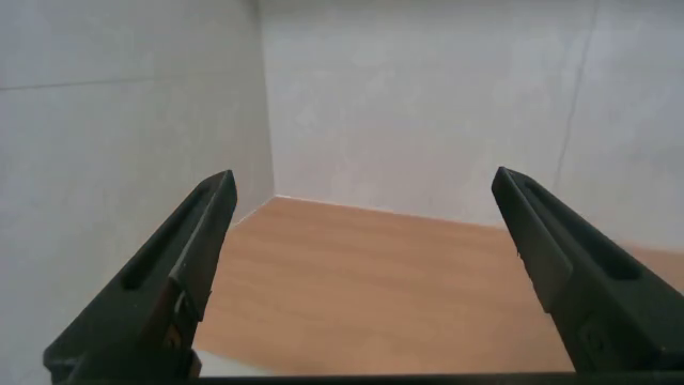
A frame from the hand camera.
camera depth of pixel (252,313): 61 centimetres
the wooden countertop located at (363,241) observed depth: 83 centimetres
